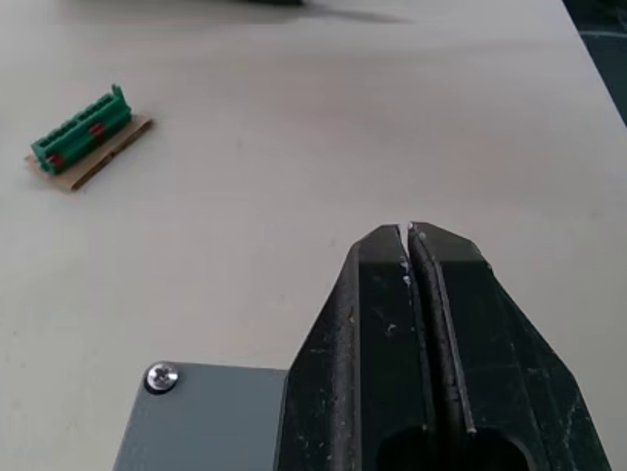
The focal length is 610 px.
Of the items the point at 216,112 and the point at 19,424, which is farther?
the point at 216,112

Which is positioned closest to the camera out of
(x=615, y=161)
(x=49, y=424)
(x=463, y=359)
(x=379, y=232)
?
(x=463, y=359)

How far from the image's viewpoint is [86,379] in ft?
0.667

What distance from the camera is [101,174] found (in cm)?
26.4

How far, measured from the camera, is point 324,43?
316 millimetres

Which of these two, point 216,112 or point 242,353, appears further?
point 216,112

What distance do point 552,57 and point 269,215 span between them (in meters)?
0.179

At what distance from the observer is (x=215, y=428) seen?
13.7 centimetres

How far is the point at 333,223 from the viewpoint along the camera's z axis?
23.9cm

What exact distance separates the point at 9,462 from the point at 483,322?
0.172 metres

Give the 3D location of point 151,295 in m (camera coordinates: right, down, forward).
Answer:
(-0.058, 0.021, 0.223)

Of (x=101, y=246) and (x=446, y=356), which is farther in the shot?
(x=101, y=246)

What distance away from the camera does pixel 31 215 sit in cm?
25.0

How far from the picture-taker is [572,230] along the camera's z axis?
23.2cm

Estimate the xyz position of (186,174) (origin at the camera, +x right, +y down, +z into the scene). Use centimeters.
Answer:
(-5.4, -2.7, 26.1)

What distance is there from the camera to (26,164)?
0.884ft

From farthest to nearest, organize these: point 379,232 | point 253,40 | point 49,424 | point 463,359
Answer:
1. point 253,40
2. point 49,424
3. point 379,232
4. point 463,359

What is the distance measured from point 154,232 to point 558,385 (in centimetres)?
19.9

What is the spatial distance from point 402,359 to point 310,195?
187 millimetres

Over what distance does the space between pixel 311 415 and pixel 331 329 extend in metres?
0.013

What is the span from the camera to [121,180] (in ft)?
0.854

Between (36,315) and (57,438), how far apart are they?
0.049m

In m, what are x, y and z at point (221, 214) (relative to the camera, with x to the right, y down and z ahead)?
(-0.037, -0.009, 0.246)
